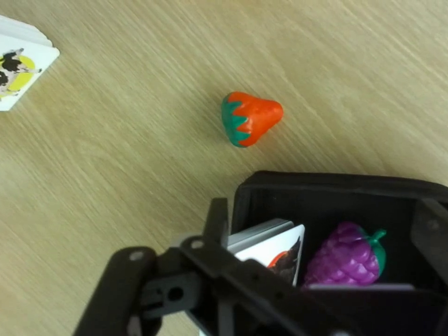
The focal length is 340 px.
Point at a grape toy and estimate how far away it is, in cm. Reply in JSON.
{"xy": [346, 256], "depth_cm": 25.7}
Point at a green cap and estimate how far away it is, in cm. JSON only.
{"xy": [236, 122], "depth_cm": 26.0}
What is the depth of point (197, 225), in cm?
32.7
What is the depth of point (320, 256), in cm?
27.5
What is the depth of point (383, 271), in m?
0.299
